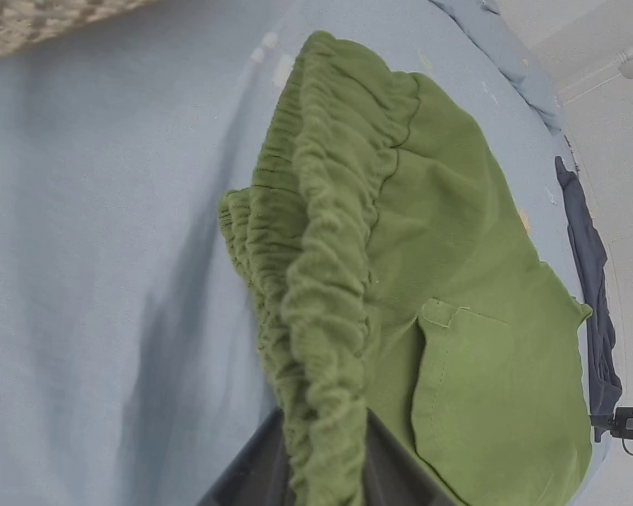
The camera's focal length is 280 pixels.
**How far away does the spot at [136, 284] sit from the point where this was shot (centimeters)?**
9.3 centimeters

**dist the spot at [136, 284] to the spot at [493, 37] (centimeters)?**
80.5 centimeters

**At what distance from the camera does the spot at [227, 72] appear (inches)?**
5.2 inches

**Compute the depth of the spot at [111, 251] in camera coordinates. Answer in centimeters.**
9.0 centimeters

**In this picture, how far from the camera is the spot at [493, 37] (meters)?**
0.492 meters

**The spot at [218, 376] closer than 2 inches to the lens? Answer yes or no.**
No

